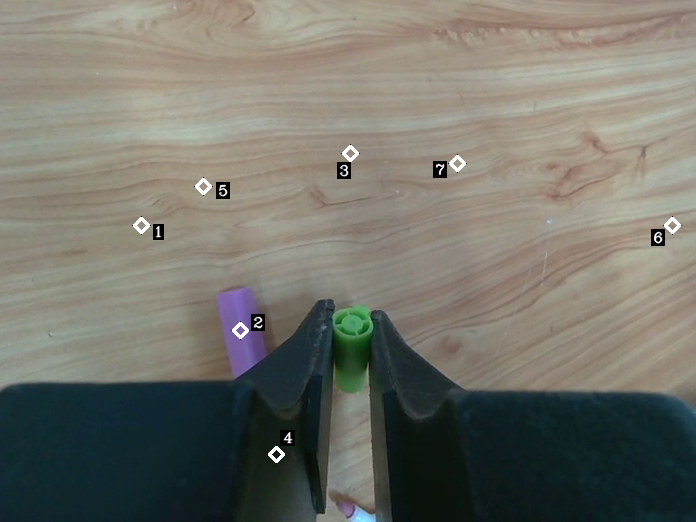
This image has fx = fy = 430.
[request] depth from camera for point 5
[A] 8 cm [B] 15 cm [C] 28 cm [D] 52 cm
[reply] B
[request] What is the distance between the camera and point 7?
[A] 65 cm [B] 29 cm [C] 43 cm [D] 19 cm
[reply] D
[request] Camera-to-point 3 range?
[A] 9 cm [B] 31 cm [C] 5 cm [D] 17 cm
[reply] D
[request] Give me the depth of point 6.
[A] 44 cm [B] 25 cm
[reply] B
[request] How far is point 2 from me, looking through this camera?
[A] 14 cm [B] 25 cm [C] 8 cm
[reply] A
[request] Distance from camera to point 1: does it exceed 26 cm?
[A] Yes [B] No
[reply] B
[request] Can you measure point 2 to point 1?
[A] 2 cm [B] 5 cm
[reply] B
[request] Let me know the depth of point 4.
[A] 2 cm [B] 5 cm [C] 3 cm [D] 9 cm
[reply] B
